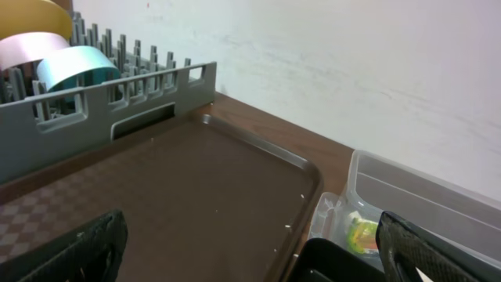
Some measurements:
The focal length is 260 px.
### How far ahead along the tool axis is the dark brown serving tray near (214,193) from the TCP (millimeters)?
~222 millimeters.

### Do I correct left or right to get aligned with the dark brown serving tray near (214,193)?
Left.

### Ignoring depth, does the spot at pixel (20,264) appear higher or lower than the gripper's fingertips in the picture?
Lower.

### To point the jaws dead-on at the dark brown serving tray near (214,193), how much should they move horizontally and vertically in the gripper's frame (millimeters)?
Left by 48 millimeters, down by 146 millimeters.

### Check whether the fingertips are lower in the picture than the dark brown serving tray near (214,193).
Yes.

